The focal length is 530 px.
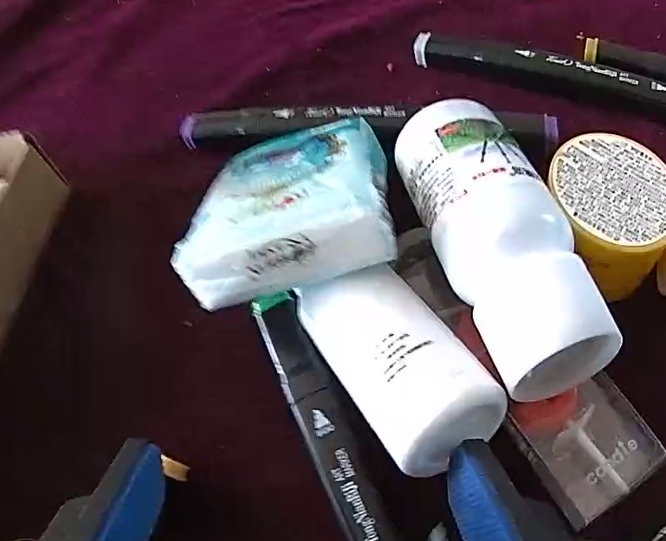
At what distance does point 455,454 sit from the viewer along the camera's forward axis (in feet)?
0.358

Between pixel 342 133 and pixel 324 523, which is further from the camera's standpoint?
pixel 342 133

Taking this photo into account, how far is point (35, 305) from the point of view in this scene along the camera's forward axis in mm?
200

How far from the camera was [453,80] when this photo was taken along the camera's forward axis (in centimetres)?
20.7

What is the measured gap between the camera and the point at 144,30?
29.4cm

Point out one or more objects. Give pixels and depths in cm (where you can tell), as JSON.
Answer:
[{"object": "yellow jar", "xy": [619, 208], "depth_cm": 12.6}, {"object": "plain white bottle", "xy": [397, 376], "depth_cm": 11.5}, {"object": "tissue pack", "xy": [285, 222], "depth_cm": 13.2}, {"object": "green cap", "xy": [345, 466], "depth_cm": 12.7}, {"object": "clear plastic case", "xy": [589, 456]}]

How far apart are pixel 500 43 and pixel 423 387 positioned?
151 millimetres

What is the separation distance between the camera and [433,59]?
8.12 inches

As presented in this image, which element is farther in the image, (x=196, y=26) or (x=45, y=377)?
(x=196, y=26)

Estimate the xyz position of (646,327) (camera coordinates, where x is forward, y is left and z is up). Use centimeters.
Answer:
(13.9, -9.4, -1.5)

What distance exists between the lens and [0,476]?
0.531ft

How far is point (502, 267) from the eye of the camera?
11.2cm

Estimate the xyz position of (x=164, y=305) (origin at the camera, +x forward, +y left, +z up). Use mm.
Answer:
(183, 60, -12)

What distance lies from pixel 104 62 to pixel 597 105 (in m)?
0.268

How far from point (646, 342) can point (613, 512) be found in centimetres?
5.0

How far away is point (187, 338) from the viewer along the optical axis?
6.83 inches

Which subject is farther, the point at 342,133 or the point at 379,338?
the point at 342,133

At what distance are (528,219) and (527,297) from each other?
0.064 feet
